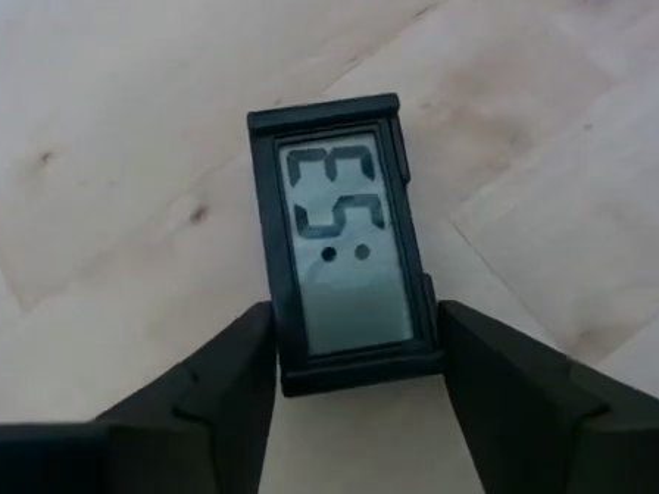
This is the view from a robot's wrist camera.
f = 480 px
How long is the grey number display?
6 centimetres.
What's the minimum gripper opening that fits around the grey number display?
3 centimetres.
